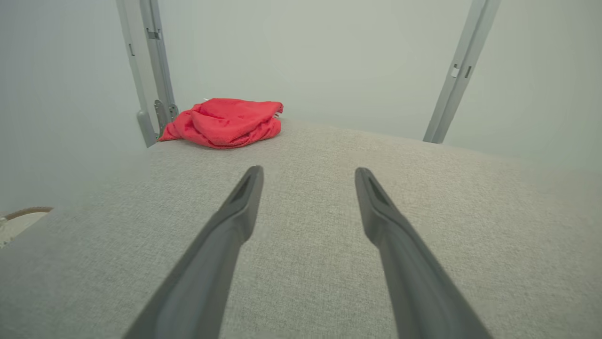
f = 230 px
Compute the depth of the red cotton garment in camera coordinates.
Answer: Approx. 393 millimeters.
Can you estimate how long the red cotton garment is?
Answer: Approx. 188 millimeters.
